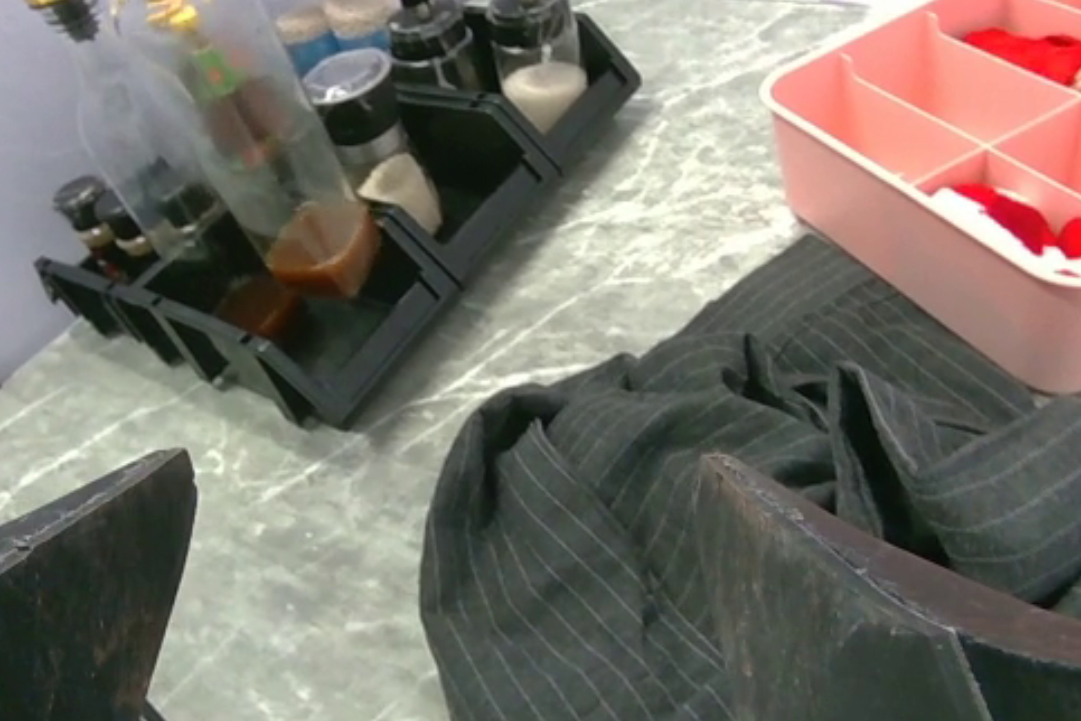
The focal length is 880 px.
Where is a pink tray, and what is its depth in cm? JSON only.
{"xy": [896, 113], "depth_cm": 49.6}
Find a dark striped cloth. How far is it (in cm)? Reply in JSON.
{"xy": [565, 601], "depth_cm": 37.7}
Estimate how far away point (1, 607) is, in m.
0.092
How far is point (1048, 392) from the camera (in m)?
0.409
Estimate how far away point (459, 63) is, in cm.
65.2
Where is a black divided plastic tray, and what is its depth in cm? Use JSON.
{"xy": [493, 169], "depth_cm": 63.0}
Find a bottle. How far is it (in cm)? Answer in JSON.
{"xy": [533, 30], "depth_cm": 60.9}
